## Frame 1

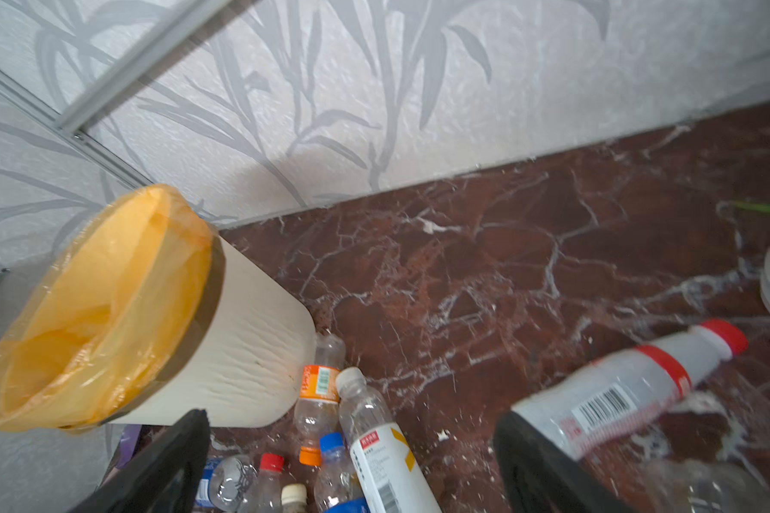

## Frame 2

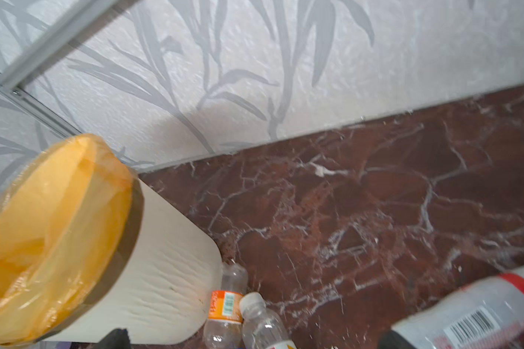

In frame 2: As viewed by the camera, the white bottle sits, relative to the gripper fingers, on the right.
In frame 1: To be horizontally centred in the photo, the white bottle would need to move left.
